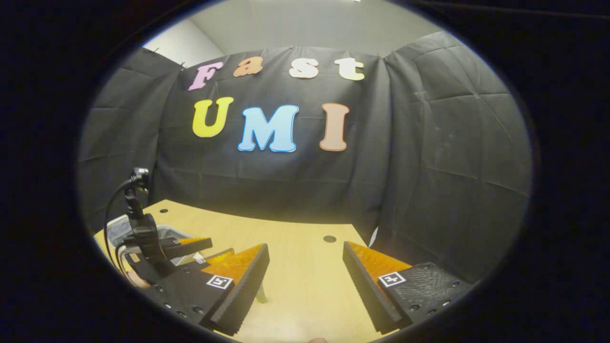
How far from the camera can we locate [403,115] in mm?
595

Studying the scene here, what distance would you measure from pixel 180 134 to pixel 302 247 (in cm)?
102.6

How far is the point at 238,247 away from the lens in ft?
1.561

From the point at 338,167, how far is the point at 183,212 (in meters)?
0.857

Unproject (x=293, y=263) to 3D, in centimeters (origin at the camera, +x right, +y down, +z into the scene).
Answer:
(-3.0, 27.7, 43.8)

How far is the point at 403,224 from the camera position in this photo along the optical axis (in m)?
0.649

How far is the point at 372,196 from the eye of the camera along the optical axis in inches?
31.58

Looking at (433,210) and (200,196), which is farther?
(200,196)

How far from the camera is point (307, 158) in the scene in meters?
0.781

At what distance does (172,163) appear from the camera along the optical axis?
0.770 meters

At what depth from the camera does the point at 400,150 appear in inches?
25.94

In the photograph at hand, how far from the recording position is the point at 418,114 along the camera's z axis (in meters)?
0.511

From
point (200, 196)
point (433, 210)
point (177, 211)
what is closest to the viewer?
point (433, 210)

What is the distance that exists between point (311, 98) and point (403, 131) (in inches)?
19.83

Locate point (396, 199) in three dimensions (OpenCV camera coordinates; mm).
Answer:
(481, 80, 706)

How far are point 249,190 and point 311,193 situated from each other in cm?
33.3

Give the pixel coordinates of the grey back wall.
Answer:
(305, 23)

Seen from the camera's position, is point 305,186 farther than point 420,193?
Yes
